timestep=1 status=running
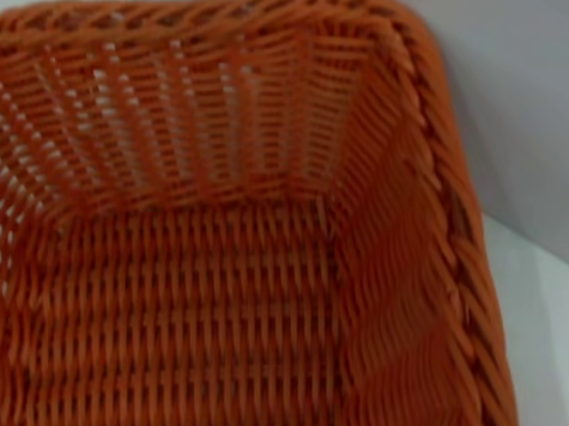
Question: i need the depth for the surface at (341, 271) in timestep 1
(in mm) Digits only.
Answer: 291

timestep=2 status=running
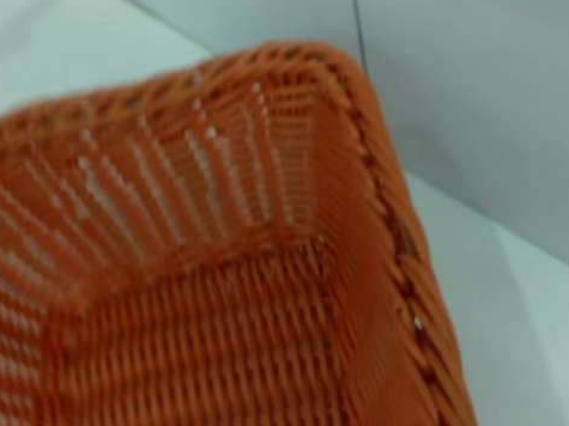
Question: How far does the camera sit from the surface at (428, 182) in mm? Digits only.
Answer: 354

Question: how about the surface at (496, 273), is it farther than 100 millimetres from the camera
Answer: yes

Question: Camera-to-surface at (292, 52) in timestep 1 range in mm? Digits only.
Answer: 250

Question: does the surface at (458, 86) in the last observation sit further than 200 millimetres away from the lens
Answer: yes

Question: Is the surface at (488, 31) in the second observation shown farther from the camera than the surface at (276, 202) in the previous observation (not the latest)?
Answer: no

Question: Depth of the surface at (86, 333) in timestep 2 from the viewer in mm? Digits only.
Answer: 351

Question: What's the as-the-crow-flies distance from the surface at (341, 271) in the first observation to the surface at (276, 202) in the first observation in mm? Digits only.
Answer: 47

